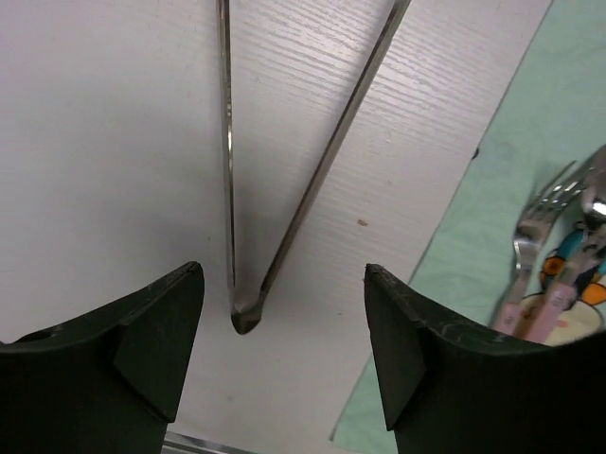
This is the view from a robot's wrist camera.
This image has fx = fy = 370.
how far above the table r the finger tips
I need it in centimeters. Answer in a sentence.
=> To bring its tips level with the table, the hand must descend 9.0 cm.
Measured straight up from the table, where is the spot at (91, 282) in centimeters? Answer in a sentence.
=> The spot at (91, 282) is 0.0 cm above the table.
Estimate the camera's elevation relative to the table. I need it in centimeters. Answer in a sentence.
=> The camera is 22.6 cm above the table.
